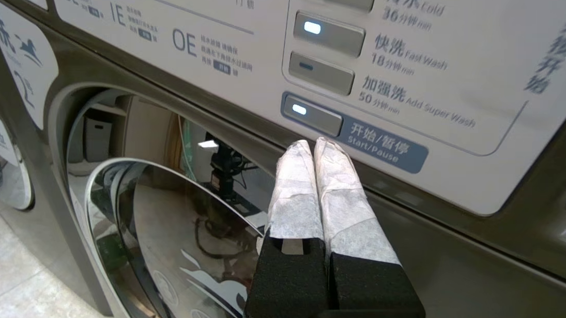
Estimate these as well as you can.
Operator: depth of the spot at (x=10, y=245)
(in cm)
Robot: 106.7 cm
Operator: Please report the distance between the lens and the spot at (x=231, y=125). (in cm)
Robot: 17.1 cm
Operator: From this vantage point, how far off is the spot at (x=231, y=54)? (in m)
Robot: 0.149 m
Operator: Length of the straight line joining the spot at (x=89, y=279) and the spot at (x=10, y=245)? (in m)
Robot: 0.492 m
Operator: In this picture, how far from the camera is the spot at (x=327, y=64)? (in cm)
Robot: 13.1 cm
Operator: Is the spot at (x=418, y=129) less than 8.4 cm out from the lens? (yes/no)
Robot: no
